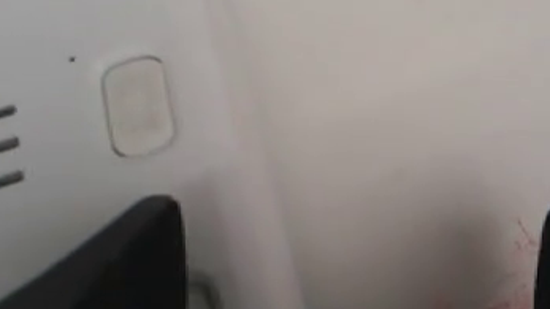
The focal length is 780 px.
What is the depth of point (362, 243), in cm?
15.6
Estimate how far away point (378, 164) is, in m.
0.161
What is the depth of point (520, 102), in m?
0.162
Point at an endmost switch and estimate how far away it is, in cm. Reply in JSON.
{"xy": [137, 97], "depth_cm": 14.2}
